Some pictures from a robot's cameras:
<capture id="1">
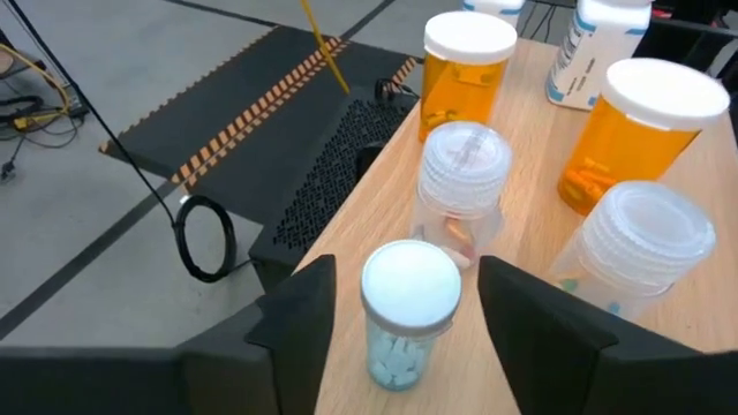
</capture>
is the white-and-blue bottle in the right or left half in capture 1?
right
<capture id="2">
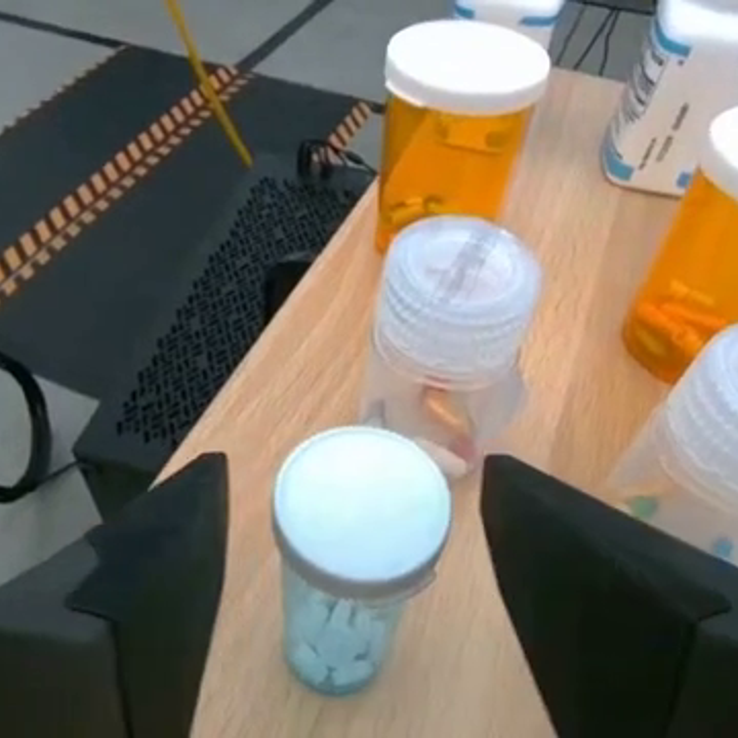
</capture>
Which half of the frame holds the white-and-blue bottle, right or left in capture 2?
right
